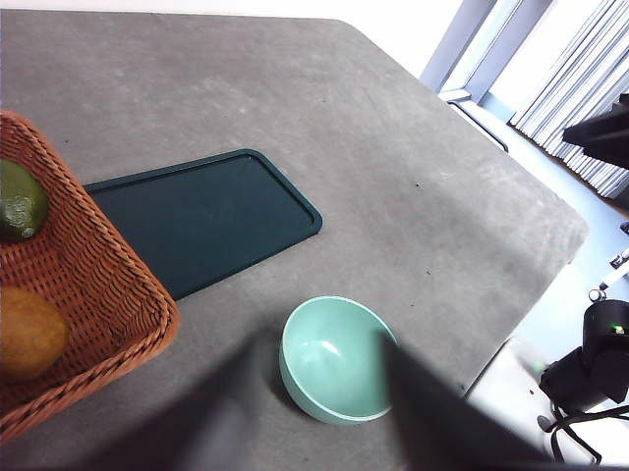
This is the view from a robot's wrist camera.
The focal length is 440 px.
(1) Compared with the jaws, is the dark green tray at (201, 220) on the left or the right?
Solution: Left
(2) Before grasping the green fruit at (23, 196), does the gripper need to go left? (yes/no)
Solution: Yes
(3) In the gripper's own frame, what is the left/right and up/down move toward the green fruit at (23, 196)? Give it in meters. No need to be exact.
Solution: 0.25 m to the left and 0.03 m down
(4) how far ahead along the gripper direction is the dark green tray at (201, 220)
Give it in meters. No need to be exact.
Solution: About 0.38 m
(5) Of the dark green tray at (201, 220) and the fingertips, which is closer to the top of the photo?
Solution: The dark green tray at (201, 220)
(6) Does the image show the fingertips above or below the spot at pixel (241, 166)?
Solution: Below
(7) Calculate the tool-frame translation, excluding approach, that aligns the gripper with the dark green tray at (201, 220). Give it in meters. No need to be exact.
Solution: 0.14 m to the left and 0.09 m down
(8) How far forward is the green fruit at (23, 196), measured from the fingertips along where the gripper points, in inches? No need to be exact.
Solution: About 10 in
